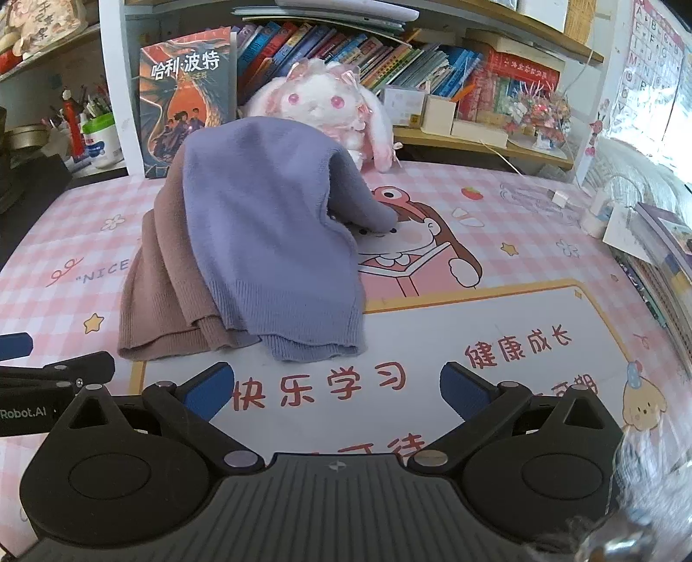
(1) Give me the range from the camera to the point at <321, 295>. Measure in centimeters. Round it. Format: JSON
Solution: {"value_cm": 27}
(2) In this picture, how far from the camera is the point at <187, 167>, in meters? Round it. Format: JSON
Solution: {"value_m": 0.26}
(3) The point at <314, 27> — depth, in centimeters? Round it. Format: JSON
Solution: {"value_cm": 41}
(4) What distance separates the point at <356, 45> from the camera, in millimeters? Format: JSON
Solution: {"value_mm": 439}
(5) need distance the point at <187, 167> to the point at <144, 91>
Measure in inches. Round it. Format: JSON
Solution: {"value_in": 11}
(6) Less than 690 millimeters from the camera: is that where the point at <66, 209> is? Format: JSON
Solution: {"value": true}
